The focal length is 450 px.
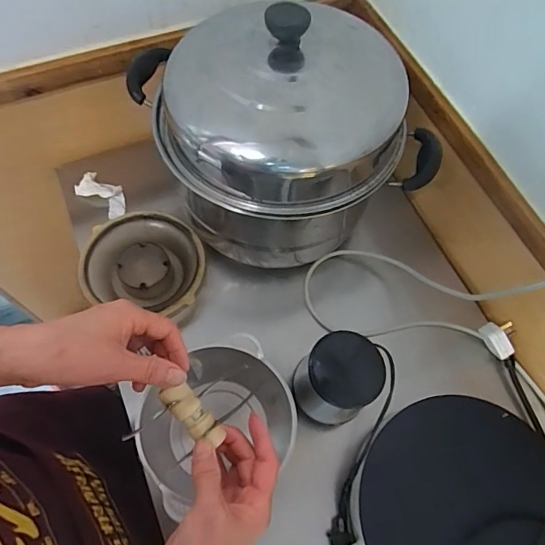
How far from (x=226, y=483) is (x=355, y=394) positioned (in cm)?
16.9

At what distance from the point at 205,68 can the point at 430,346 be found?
499 millimetres

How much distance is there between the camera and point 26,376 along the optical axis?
320 millimetres

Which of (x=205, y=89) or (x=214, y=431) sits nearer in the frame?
(x=214, y=431)

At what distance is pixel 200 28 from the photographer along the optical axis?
539 millimetres

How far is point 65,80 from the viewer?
617 millimetres

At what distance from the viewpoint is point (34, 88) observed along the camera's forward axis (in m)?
0.605

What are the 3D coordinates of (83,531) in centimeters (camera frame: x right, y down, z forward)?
(-17.7, 24.3, 41.8)

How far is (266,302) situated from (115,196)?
312 mm

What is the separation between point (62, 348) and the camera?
12.79 inches

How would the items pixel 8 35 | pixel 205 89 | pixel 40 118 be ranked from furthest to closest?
1. pixel 40 118
2. pixel 8 35
3. pixel 205 89

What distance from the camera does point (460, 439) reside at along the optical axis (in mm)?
536

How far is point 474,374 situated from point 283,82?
1.615 feet

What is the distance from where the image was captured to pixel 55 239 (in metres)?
0.878

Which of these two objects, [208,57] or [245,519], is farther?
[208,57]

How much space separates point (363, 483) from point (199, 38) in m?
0.567

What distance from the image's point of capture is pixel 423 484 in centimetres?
52.6

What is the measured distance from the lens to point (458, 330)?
667 millimetres

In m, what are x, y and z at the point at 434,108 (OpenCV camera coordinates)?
(0.216, -0.219, 0.594)

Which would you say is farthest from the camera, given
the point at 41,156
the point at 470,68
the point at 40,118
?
the point at 470,68

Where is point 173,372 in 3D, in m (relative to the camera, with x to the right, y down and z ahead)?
(-0.081, 0.083, 0.367)

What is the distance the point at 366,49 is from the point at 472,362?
458mm
